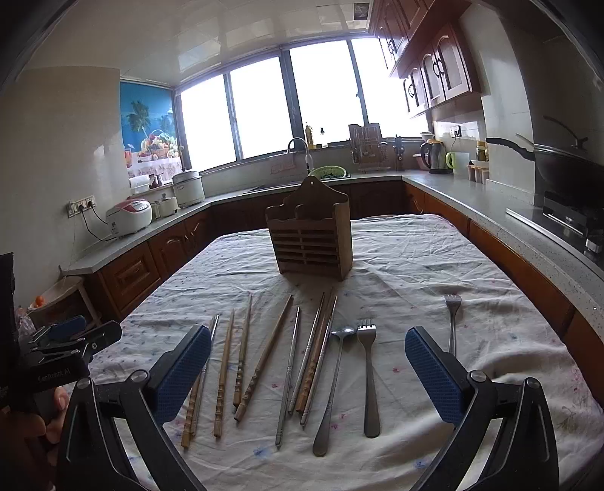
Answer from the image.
camera to the spoon distance pls
Give it in centimetres.
21.8 cm
camera to the rice cooker distance pls
Give it in centimetres.
111.2 cm
camera to the brown wooden utensil holder distance pls
Give it in centimetres.
41.7 cm
camera to the small fork distance pls
Give it in centimetres.
26.3 cm
how wide would u say the brown wooden utensil holder is
Give it in centimetres.
15.9 cm
